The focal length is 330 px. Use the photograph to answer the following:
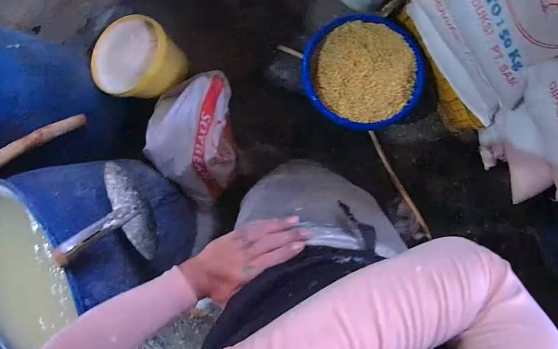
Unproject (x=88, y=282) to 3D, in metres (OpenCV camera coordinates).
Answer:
(-0.425, 0.212, 0.590)

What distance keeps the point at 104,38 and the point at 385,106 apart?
108.4cm

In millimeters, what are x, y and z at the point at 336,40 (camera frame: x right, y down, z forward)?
(205, -529, 1180)

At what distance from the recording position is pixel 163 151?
111.4cm

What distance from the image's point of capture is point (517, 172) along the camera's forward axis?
100.7cm

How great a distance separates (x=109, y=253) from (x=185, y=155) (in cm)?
52.4

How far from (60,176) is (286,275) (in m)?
0.75

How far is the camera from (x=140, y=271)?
0.87 meters

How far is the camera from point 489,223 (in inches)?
51.72

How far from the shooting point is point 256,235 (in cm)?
41.2

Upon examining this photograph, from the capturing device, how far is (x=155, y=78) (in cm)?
110.3

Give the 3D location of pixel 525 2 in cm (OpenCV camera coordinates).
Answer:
(65.1, -52.8, 62.8)

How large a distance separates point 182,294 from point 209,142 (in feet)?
2.46

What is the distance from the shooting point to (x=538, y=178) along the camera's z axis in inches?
36.50

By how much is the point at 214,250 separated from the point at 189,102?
0.85m

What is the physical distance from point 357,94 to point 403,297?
1.08m

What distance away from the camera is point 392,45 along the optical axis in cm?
114.0

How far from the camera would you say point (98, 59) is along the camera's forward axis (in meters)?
1.01
